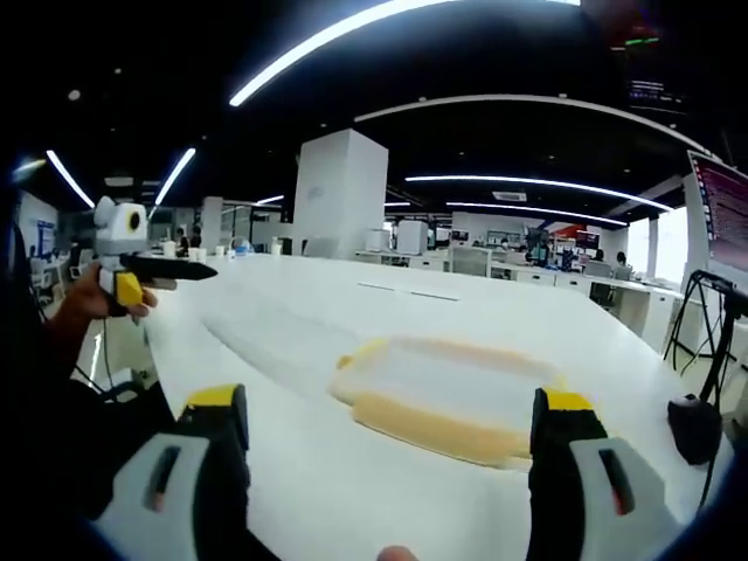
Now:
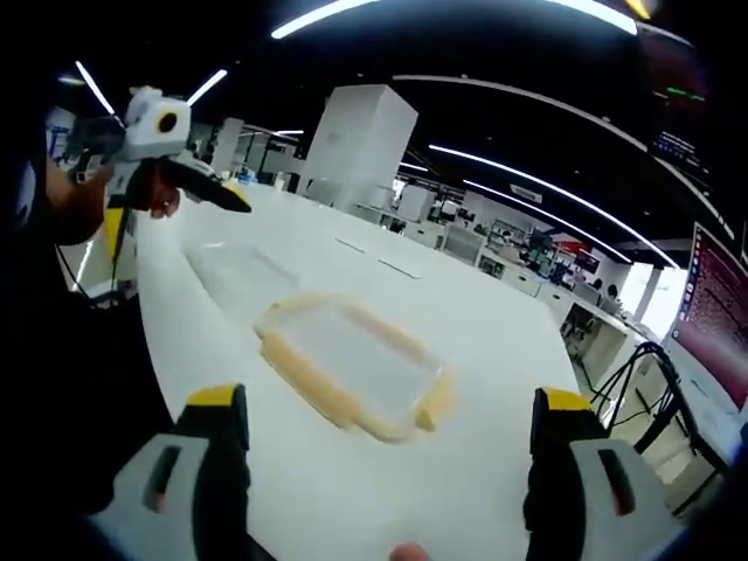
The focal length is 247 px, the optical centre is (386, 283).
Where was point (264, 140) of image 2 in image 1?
[247, 213]
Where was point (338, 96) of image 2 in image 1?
[307, 152]
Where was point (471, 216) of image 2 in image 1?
[465, 236]
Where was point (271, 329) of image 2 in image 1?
[357, 387]
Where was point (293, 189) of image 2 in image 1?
[290, 253]
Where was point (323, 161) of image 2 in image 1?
[310, 220]
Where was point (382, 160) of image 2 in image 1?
[367, 204]
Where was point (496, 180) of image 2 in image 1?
[478, 193]
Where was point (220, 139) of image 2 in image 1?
[204, 220]
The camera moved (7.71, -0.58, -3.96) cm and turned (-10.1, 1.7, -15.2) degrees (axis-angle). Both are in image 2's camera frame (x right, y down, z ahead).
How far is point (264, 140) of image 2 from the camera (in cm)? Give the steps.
In image 1: (247, 213)
Lens distortion: too large to triangulate
Estimated depth ≈ 532.3 cm
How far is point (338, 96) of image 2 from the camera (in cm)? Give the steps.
In image 1: (307, 152)
Lens distortion: too large to triangulate
Estimated depth ≈ 296.4 cm
